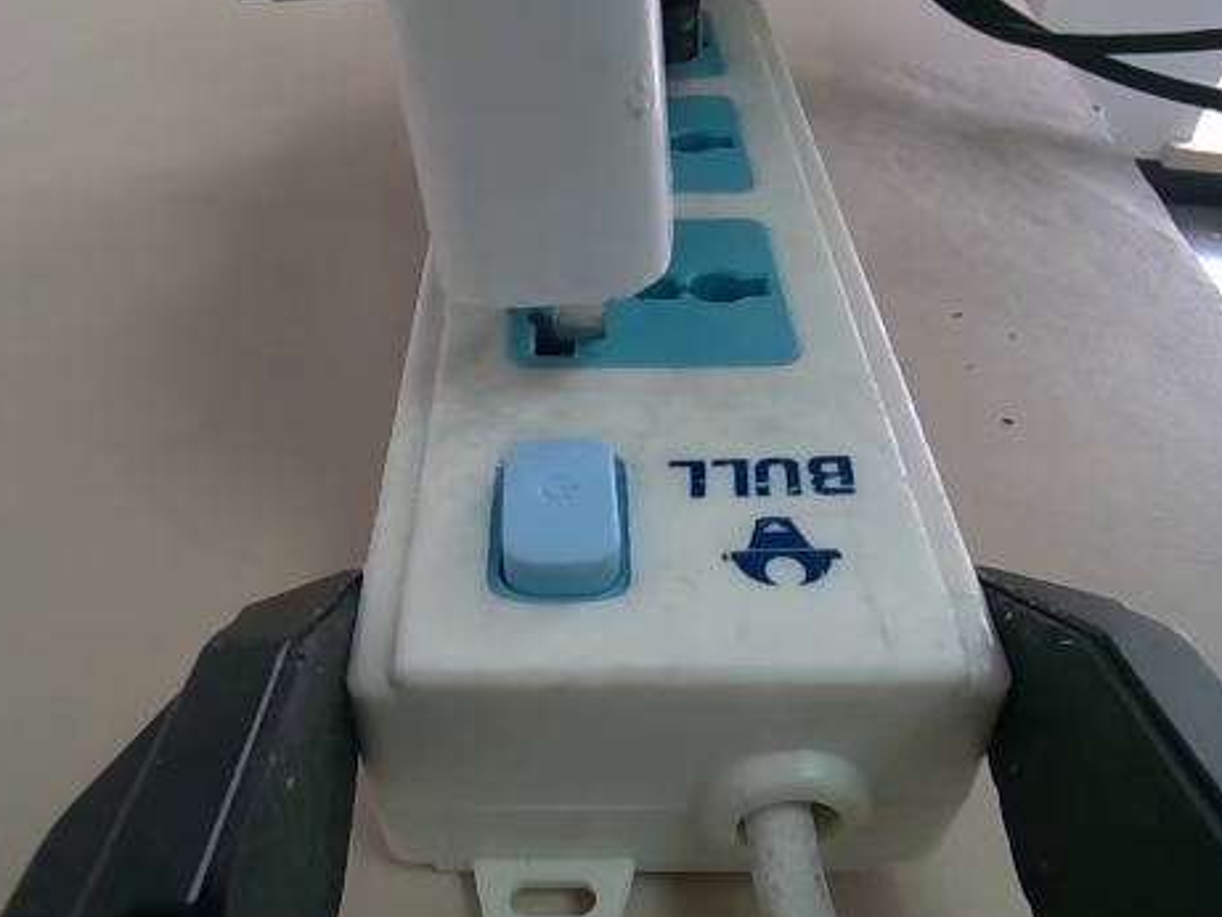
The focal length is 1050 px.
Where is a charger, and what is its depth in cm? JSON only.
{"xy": [520, 75], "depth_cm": 8.4}
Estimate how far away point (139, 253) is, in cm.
18.2
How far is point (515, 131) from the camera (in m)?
0.09
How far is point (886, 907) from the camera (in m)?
0.11
